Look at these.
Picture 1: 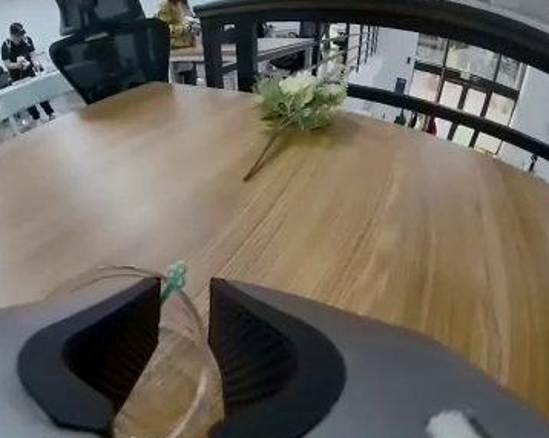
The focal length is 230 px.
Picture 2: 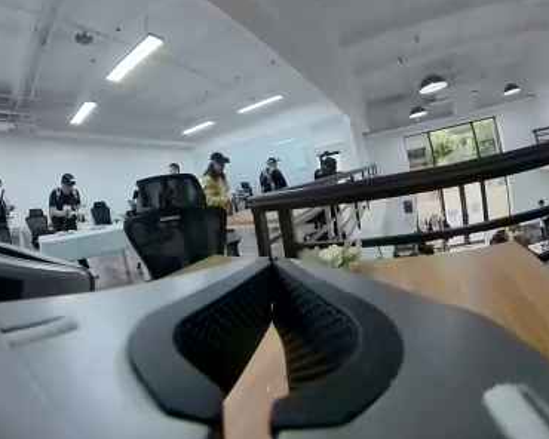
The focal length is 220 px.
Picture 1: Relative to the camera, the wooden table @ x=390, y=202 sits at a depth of 12 in.
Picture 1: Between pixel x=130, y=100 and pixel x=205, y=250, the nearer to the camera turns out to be pixel x=205, y=250.
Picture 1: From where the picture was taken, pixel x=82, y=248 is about 8 in away.
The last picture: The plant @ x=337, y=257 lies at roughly 26 in from the camera.
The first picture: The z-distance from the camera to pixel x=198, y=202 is 11 in.
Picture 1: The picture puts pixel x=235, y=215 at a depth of 11 in.
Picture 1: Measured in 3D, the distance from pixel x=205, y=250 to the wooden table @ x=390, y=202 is 10 in.
